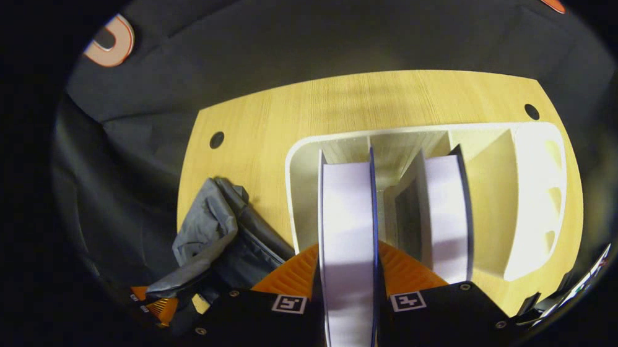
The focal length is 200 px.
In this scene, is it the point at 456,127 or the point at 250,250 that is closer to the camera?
the point at 456,127

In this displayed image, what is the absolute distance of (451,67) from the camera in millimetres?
324

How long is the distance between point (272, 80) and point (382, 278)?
52.7 cm

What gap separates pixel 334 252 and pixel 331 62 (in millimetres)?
435

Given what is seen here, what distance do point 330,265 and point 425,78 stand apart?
1.561ft

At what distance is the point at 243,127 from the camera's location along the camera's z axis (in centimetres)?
50.3

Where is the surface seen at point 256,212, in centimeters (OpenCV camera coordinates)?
(-11.4, 9.3, 40.5)

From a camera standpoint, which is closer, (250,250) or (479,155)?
(479,155)

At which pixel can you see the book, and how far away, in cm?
(347, 226), 11.9 cm

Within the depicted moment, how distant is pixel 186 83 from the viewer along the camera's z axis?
40.4cm

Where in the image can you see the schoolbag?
(217,239)

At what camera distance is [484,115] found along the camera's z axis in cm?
28.6

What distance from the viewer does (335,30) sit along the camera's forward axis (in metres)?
0.277

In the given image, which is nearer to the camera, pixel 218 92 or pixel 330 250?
pixel 330 250

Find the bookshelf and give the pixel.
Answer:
(297, 183)

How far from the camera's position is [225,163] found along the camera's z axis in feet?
1.612

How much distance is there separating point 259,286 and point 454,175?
13.8 centimetres

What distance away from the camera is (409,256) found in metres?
0.107

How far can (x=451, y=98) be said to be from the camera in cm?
32.4

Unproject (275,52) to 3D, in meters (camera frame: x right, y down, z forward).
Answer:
(-0.085, -0.289, 0.350)
